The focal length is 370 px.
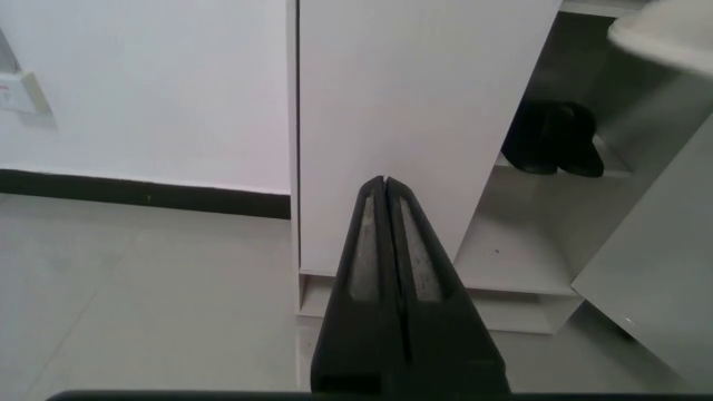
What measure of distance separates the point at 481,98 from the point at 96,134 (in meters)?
0.624

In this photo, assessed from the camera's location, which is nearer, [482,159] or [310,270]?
[482,159]

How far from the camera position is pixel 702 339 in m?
0.402

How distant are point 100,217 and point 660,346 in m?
0.890

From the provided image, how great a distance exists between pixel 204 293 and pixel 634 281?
0.602 meters

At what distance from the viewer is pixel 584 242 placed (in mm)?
514

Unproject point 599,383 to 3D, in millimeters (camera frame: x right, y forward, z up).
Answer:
(374, 547, -272)

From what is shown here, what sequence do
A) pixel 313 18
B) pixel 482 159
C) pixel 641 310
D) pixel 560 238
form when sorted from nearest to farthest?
pixel 313 18 < pixel 482 159 < pixel 641 310 < pixel 560 238

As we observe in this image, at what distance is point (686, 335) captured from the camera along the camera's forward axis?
0.413 metres

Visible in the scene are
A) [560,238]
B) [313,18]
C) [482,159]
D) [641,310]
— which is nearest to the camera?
[313,18]

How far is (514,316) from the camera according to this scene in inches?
23.48

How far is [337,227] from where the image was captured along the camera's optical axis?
426mm

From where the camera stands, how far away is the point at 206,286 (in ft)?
1.952

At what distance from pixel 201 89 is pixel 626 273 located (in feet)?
2.093

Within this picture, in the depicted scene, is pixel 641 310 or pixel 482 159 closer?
pixel 482 159

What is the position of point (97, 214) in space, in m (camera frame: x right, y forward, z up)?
(-0.482, 0.681, -0.018)

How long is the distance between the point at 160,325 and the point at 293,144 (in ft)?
1.260

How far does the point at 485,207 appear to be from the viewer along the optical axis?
0.624 metres

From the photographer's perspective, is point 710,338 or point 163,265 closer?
point 710,338

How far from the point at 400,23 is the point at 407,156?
0.124m

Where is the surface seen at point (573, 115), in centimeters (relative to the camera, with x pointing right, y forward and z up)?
(29.0, 47.8, 11.9)

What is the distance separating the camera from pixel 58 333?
0.522m

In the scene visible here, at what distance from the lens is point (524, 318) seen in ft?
1.957
